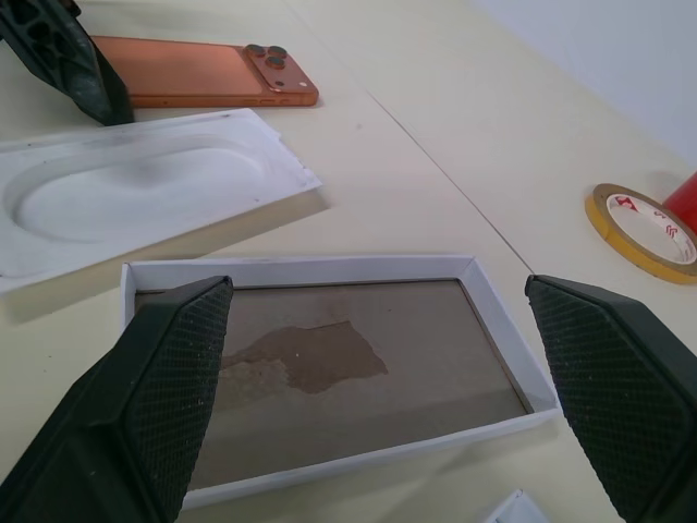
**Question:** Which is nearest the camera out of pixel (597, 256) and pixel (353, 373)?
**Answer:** Pixel (353, 373).

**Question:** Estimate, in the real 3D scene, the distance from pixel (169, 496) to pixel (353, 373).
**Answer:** About 13.6cm.

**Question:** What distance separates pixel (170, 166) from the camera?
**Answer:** About 25.3cm.

